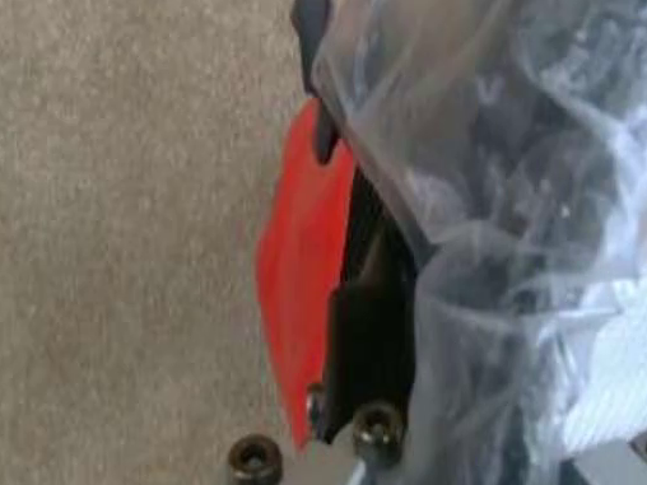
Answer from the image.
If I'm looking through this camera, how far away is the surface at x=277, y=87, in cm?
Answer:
43.6 centimeters.
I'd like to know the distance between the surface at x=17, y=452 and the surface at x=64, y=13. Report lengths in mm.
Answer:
205 millimeters.
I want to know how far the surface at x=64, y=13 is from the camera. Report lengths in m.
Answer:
0.406 meters.
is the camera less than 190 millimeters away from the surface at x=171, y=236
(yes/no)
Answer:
No.
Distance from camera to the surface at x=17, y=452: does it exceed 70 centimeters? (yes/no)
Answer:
No.
